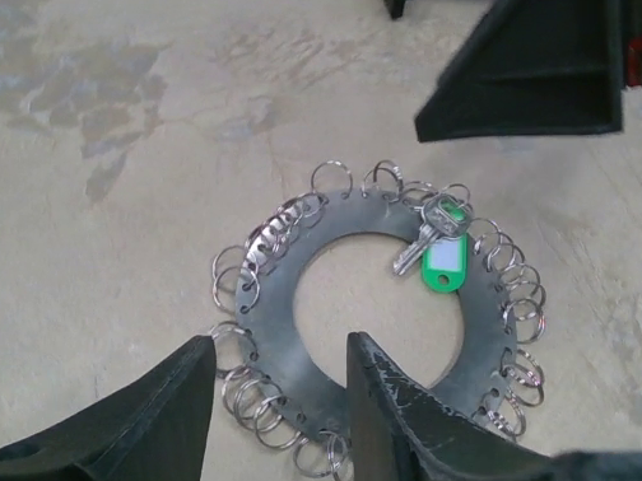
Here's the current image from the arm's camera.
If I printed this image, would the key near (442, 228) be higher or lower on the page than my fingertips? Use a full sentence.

The key near (442, 228) is higher in the image.

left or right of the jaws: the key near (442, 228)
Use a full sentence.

Measured against the claw, the key near (442, 228) lies right.

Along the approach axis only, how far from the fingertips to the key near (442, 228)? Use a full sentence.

The approach depth from the fingertips to the key near (442, 228) is about 129 mm.

